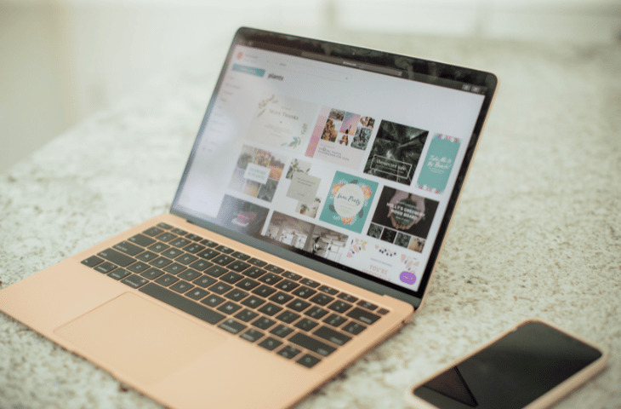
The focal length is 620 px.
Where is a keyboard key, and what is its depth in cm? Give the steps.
Position in the image: (182, 303)
Edges: (144, 286), (220, 320)
Apparent size = √((220 - 144)² + (320 - 286)²) = 83 px
True size ≈ 7.0 cm
Depth = focal length · true size / apparent size = 620 · 7.0 / 83 = 52.3 cm
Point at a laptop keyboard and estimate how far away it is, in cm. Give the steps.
Position in the image: (237, 292)
Edges: (107, 249), (362, 331)
Apparent size = √((362 - 107)² + (331 - 249)²) = 268 px
True size ≈ 22.7 cm
Depth = focal length · true size / apparent size = 620 · 22.7 / 268 = 52.5 cm
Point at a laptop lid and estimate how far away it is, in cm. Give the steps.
Position in the image: (337, 158)
Edges: (194, 145), (467, 170)
Apparent size = √((467 - 194)² + (170 - 145)²) = 274 px
True size ≈ 25.4 cm
Depth = focal length · true size / apparent size = 620 · 25.4 / 274 = 57.5 cm
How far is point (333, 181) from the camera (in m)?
0.572
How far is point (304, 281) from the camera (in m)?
0.542
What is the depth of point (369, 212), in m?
0.553
